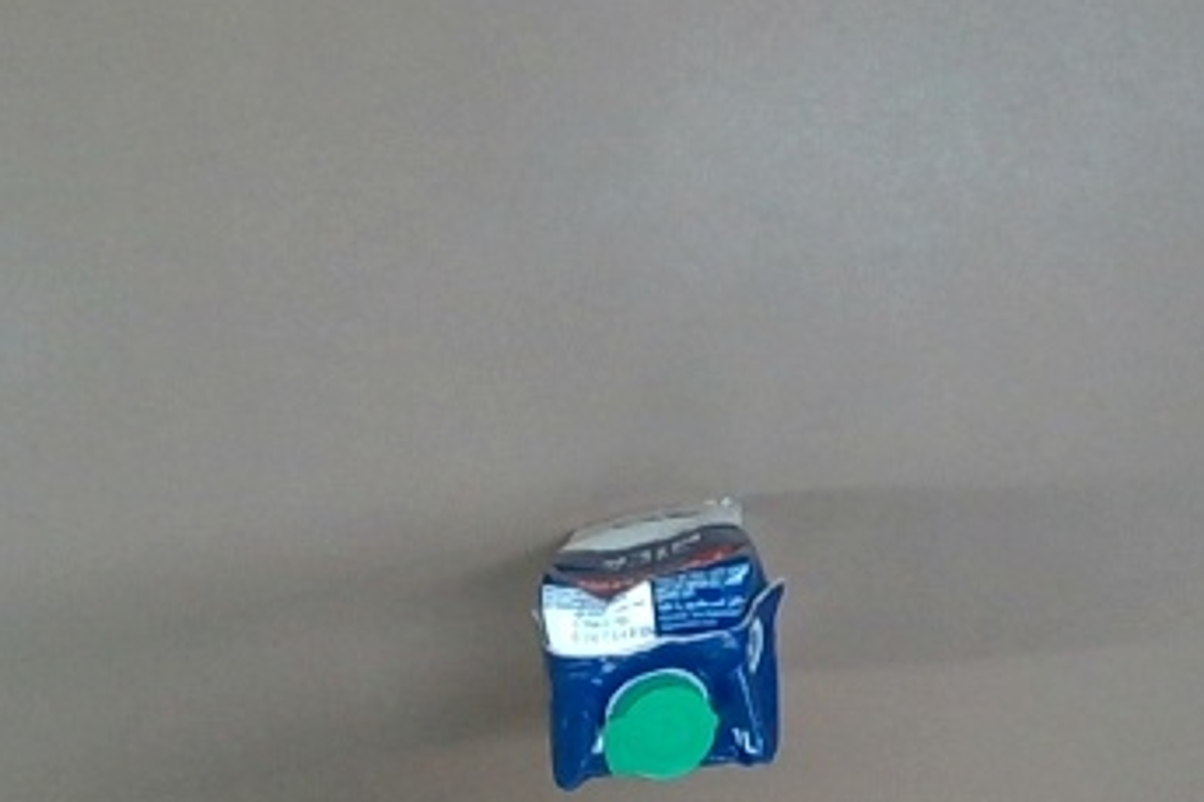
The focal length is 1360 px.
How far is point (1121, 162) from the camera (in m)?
0.582
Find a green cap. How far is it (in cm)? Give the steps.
Pixel: (663, 726)
Edges: (607, 724), (719, 724)
Size in pixels = 719 - 607 = 112 px
Physical size ≈ 3.3 cm
Distance from the camera = focal length · physical size / size in pixels = 1360 · 3.3 / 112 = 40.1 cm
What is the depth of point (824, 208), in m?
0.584
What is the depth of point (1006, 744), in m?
0.620
